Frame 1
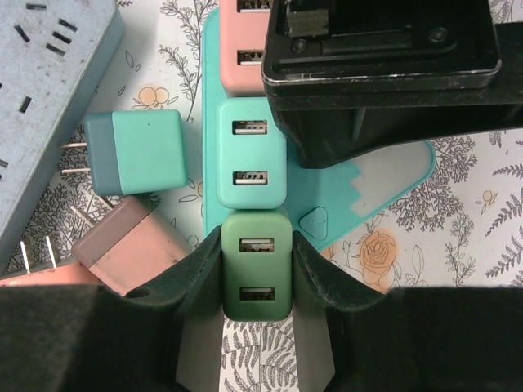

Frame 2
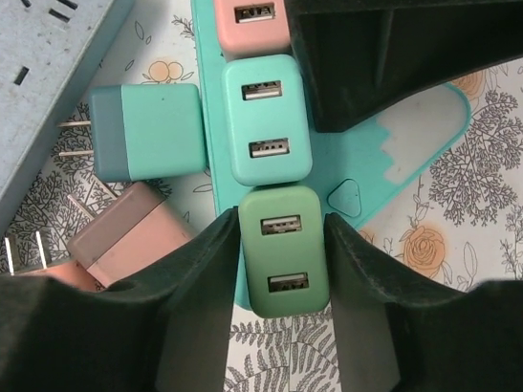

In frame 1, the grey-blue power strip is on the left.
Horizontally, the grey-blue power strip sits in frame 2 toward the left.
